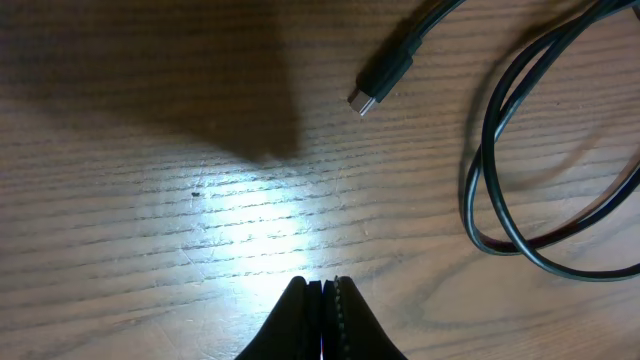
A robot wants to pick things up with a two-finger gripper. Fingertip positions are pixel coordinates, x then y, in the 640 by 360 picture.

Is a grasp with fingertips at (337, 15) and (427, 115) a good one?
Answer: Yes

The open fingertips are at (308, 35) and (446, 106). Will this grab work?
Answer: Yes

